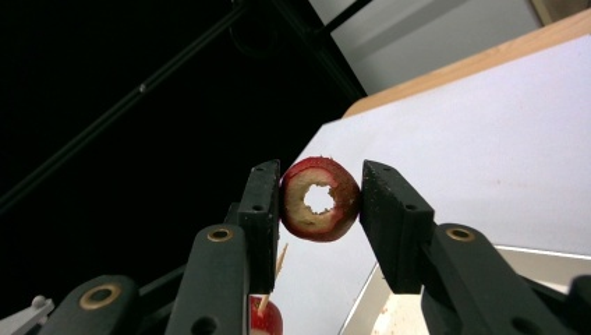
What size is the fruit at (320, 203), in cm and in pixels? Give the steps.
True size: about 2.4 cm
Opposite edges: (320, 157), (320, 240)
Size in pixels = 240 - 157 = 83 px
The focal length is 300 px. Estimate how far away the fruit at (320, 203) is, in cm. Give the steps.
Depth = focal length * true size / size in pixels = 300 * 2.4 / 83 = 8.7 cm
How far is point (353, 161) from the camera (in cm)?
41.6
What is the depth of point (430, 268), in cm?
6.8
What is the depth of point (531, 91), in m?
0.265
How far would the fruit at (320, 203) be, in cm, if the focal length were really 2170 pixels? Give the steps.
Depth = focal length * true size / size in pixels = 2170 * 2.4 / 83 = 62.7 cm
